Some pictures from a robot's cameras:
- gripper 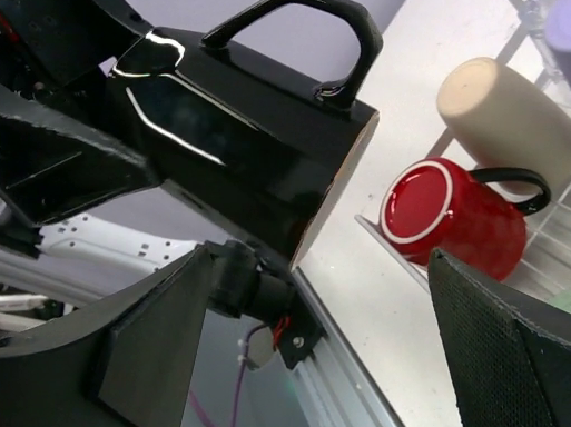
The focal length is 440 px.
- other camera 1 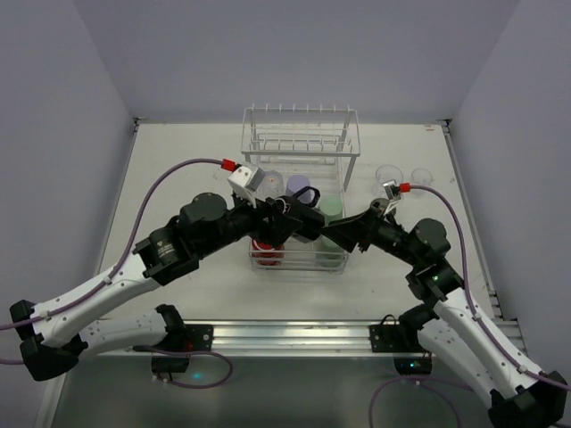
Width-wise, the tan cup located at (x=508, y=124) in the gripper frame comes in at 66 mm.
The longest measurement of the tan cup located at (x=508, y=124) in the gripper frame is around 120 mm.
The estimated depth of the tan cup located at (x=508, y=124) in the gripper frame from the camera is 302 mm.
